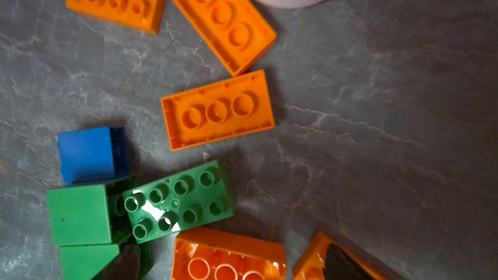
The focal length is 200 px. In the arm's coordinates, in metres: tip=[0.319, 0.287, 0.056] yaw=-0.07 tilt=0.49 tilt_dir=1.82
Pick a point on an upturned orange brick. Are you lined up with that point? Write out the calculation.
Upturned orange brick: at (227, 276)
Where the gripper would land: (236, 223)
Offset right in the image ≈ -0.004 m
Offset up in the image ≈ -0.021 m
Image right, in the arm's axes = (cos(yaw), sin(yaw)) = (cos(-0.07), sin(-0.07)) = (0.998, -0.070)
Image up, in the arm's axes = (-sin(yaw), cos(yaw)) = (0.070, 0.998)
Move = offset right × image right + offset up × image up = -0.004 × (0.998, -0.070) + (-0.021) × (0.070, 0.998) = (-0.005, -0.021) m
Goal = tip + move = (0.319, 0.287) + (-0.005, -0.021) = (0.314, 0.266) m
Length of the move = √((-0.005)² + (-0.021)²) = 0.022 m
Lined up (within 0.02 m)? 0.022 ≥ 0.02, so no
